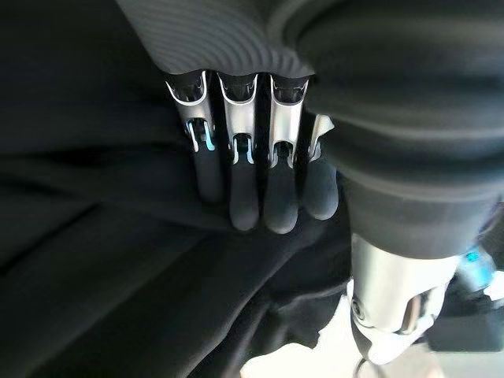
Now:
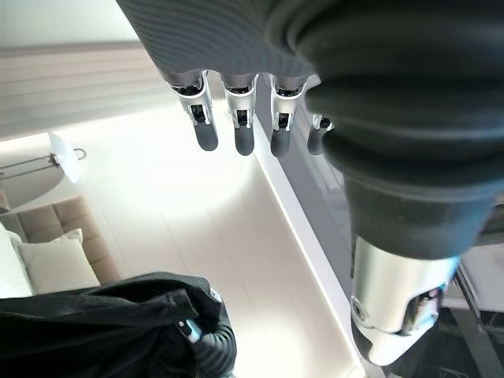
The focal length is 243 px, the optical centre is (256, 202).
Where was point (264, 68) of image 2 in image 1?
on the gripper
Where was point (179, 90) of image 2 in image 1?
on the gripper
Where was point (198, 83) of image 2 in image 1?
on the gripper
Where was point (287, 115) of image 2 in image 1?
moved
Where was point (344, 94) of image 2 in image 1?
on the gripper
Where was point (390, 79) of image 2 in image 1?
on the gripper
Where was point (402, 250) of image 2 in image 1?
on the gripper
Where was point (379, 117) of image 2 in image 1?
on the gripper
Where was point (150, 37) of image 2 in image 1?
on the gripper
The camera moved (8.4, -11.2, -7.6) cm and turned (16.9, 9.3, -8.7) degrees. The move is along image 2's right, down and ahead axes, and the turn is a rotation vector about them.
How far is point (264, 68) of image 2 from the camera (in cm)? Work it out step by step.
In image 1: it moves with the camera, so can't triangulate
Depth ≈ 8.0 cm
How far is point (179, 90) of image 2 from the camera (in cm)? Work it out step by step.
In image 1: it moves with the camera, so can't triangulate
Depth ≈ 13.1 cm
